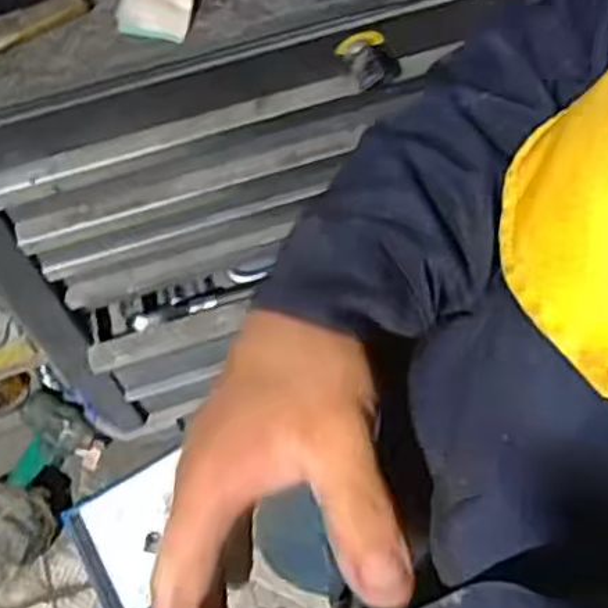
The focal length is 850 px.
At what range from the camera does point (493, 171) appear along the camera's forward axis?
379mm

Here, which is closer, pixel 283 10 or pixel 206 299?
pixel 283 10

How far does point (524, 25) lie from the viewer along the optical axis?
39.2cm

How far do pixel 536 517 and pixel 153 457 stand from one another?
1.255m

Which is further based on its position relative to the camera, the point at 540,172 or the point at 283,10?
the point at 283,10

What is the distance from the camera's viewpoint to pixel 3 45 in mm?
577

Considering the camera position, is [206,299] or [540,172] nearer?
[540,172]

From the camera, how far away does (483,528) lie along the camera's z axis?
30.4cm

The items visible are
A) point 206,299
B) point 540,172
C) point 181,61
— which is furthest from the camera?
point 206,299

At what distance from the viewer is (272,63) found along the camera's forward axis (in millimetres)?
615

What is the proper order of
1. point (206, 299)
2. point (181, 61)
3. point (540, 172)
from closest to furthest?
point (540, 172) < point (181, 61) < point (206, 299)

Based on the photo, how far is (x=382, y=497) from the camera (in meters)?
0.326

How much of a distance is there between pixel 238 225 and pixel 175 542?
522 mm

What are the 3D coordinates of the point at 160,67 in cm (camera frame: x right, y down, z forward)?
(-10.2, -16.8, 58.3)

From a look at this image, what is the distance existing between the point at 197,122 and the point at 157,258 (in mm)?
243

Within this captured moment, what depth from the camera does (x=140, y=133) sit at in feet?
2.082

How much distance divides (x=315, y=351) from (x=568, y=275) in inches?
4.81

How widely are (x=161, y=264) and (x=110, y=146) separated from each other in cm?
24.7

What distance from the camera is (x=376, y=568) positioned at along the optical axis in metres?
0.315

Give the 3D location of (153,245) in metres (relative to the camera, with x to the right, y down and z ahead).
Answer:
(-0.146, -0.058, 0.812)

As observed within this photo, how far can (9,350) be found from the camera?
121.5 cm

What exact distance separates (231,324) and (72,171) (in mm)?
343

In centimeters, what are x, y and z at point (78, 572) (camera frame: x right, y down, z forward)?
(-38.2, 44.3, 148.3)
